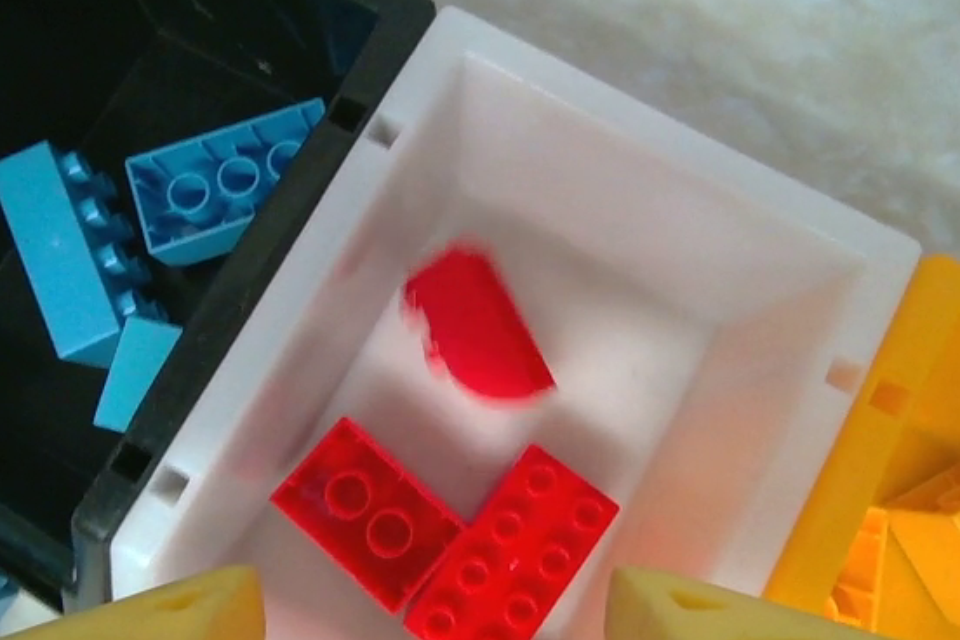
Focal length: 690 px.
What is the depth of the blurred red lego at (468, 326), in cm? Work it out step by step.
True size ≈ 4.6 cm
Endpoints: (433, 258), (507, 401)
Size in the image = √((507 − 433)² + (401 − 258)²) = 161 px
Distance from the camera = focal length × true size ÷ size in the image = 690 × 4.6 ÷ 161 = 19.7 cm
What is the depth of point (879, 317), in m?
0.145
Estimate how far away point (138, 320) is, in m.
0.193
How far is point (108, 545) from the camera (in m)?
0.140
